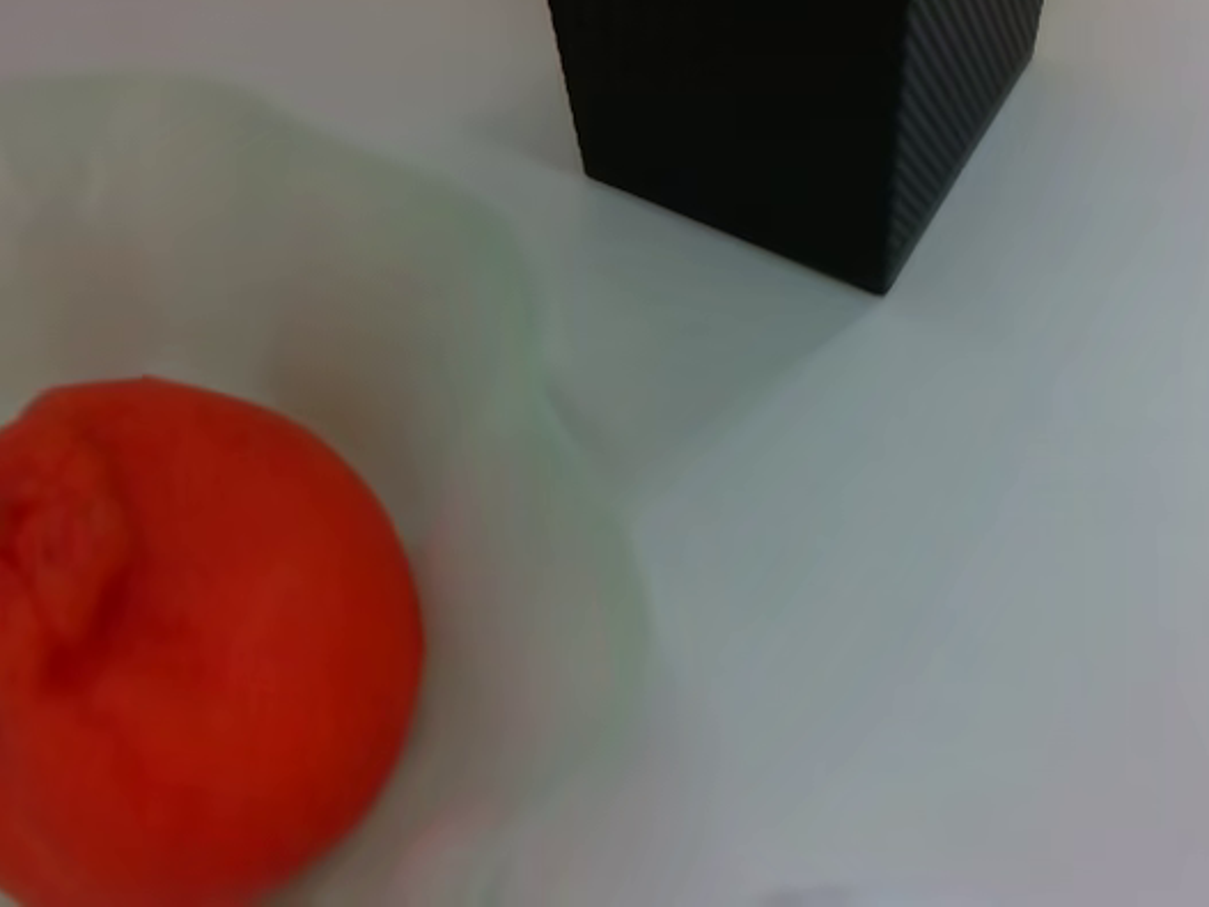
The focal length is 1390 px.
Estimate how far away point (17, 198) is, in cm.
26.4
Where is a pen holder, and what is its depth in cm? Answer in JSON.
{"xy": [794, 17], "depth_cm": 22.4}
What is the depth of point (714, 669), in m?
0.241
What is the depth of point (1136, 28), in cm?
30.2
